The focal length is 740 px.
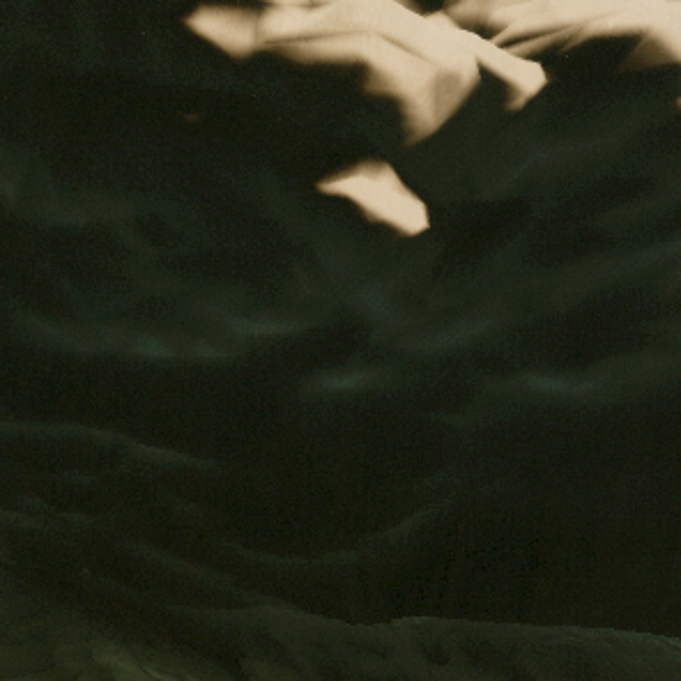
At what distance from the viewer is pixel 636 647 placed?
17.4 m

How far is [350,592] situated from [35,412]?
18.3ft

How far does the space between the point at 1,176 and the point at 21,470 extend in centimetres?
499

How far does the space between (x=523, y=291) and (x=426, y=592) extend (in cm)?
568

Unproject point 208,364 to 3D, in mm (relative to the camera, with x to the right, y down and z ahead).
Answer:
(-1758, 303, 9519)

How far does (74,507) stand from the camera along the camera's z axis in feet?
34.5

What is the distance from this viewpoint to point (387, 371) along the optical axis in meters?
10.1

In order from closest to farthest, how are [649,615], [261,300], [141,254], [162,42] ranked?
[162,42], [141,254], [261,300], [649,615]

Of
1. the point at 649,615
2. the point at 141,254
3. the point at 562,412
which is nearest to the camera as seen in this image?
the point at 141,254

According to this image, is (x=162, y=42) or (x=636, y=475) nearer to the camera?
(x=162, y=42)

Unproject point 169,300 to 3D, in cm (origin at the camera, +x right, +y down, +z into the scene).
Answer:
(-191, -45, 792)

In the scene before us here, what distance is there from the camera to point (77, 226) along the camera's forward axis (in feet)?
23.6

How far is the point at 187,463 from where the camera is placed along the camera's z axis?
1003cm

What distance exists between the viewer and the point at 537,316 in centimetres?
996

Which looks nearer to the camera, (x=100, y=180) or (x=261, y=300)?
(x=100, y=180)

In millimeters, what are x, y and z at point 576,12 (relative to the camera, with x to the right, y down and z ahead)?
(2186, -3171, 7442)

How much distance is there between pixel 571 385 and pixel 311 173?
621 cm

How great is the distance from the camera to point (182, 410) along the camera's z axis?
8.81 m

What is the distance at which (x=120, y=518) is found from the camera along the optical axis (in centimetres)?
1132

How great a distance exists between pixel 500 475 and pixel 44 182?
824cm

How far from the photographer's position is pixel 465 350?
10.3 meters

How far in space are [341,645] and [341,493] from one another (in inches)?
202

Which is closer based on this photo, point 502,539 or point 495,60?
point 495,60
